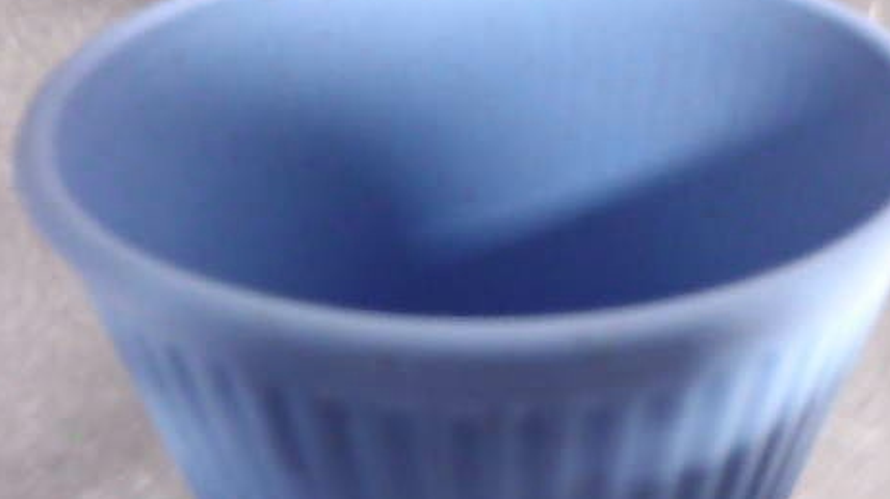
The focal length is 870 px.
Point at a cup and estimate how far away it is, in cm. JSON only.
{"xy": [503, 363], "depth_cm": 5.4}
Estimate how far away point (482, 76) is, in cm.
11.6
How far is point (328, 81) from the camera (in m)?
0.11
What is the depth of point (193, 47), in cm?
9.4
